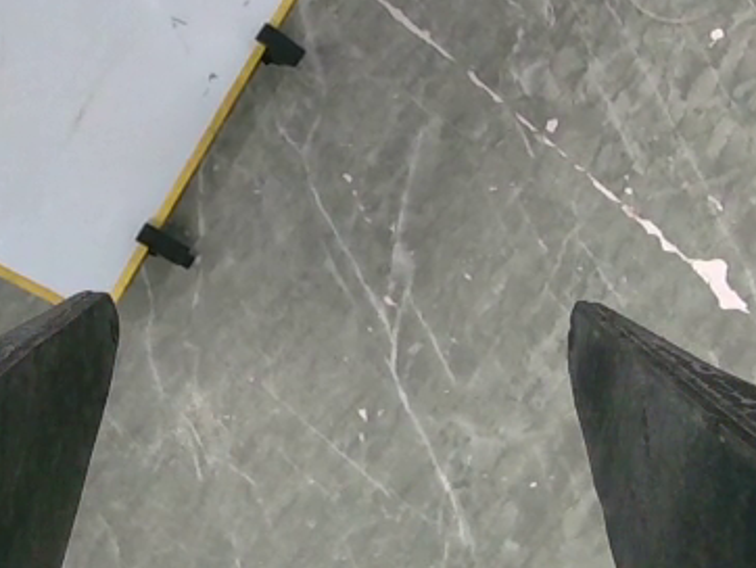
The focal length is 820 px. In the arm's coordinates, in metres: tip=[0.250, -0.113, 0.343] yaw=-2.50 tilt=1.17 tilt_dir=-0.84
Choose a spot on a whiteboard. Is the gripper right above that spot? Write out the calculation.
Whiteboard: at (21, 88)
Where the gripper would land: (479, 415)
Gap right in the image ≈ -0.252 m
Gap up in the image ≈ 0.184 m
Image right, in the arm's axes = (cos(yaw), sin(yaw)) = (cos(-2.50), sin(-2.50)) = (-0.801, -0.598)
Image up, in the arm's axes = (-sin(yaw), cos(yaw)) = (0.598, -0.801)
Move = gap right × image right + gap up × image up = -0.252 × (-0.801, -0.598) + 0.184 × (0.598, -0.801) = (0.312, 0.003) m
Goal = tip + move = (0.250, -0.113) + (0.312, 0.003) = (0.562, -0.110) m
Length of the move = √(0.312² + 0.003²) = 0.312 m
Lined up (within 0.02 m)? 0.312 ≥ 0.02, so no
